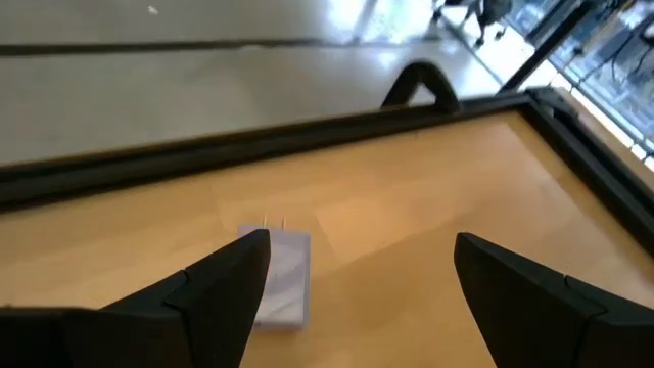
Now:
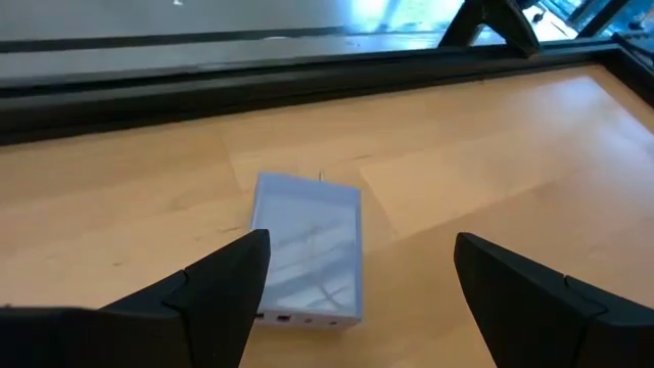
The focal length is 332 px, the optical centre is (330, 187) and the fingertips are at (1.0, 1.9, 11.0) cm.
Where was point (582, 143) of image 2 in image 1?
[492, 182]
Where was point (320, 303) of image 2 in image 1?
[273, 314]
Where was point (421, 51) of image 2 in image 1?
[366, 115]
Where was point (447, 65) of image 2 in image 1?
[387, 124]
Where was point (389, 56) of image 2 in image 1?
[342, 120]
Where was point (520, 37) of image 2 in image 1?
[445, 98]
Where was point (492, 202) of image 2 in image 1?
[413, 234]
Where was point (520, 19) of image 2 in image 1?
[444, 83]
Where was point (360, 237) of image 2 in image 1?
[308, 267]
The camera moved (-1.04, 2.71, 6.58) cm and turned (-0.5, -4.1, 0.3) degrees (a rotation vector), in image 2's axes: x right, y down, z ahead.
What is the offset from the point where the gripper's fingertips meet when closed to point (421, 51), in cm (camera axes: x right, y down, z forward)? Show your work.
Same point in image 1: (366, 115)
Lens distortion: small
With the camera's turn undone = (366, 115) rotated by (0.5, 4.1, -0.3) degrees = (390, 111)
Disparity in y = 111 − 51 = 60 px
Pixels from centre = 111 − 187 = -76 px
Depth = (focal length × move down − pixels from centre × move ahead) ÷ disparity = (332 × 2.71 − (-76) × 6.58) ÷ 60 = (899.72 − (-500.08)) ÷ 60 = 1399.8 ÷ 60 = 23.3 cm
Right of the camera = (x − centre x) × depth ÷ focal length = (421 − 330) × 23.3 ÷ 332 = 6.4 cm
Down from the camera = (y − centre y) × depth ÷ focal length = (51 − 187) × 23.3 ÷ 332 = -9.5 cm
From the fingertips = (right, down, depth) − fingertips = (6.4, -9.5, 23.3) − (1.0, 1.9, 11.0) = (5.4, -11.4, 12.3) cm
Would the fingertips close on that exact spot? no
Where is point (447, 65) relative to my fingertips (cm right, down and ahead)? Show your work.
Same point in image 1: (387, 124)
Lens distortion: small
With the camera's turn undone = (387, 124) rotated by (0.5, 4.1, -0.3) degrees = (412, 120)
Disparity in y = 120 − 65 = 55 px
Pixels from centre = 120 − 187 = -67 px
Depth = (focal length × move down − pixels from centre × move ahead) ÷ disparity = (332 × 2.71 − (-67) × 6.58) ÷ 55 = (899.72 − (-440.86)) ÷ 55 = 1340.58 ÷ 55 = 24.4 cm
Right of the camera = (x − centre x) × depth ÷ focal length = (447 − 330) × 24.4 ÷ 332 = 8.6 cm
Down from the camera = (y − centre y) × depth ÷ focal length = (65 − 187) × 24.4 ÷ 332 = -9.0 cm
From the fingertips = (right, down, depth) − fingertips = (8.6, -9.0, 24.4) − (1.0, 1.9, 11.0) = (7.6, -10.9, 13.4) cm
Would the fingertips close on that exact spot? no
